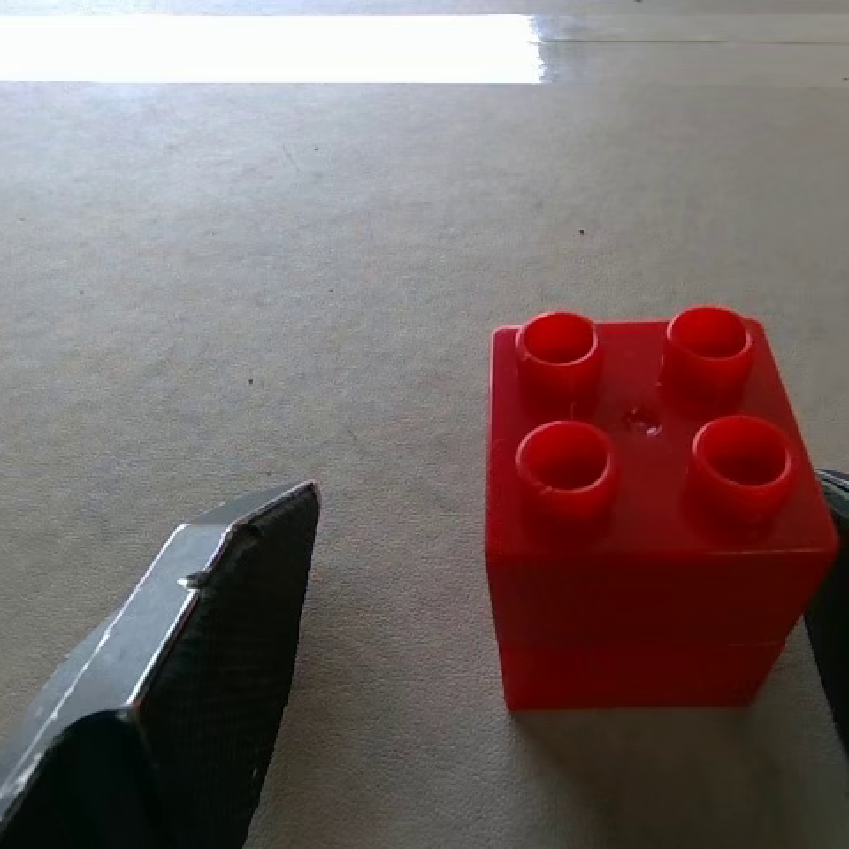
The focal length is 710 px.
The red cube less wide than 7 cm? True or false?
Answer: true
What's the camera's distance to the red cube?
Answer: 6.5 cm
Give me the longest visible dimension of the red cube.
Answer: 4.6 cm
